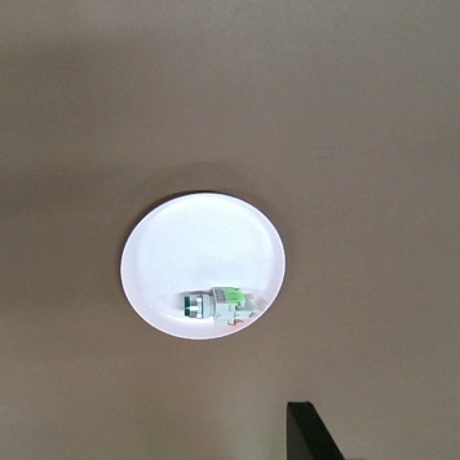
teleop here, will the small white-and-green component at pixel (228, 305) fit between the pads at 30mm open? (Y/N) N
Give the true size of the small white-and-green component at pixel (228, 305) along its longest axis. about 82mm
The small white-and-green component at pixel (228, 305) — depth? about 574mm
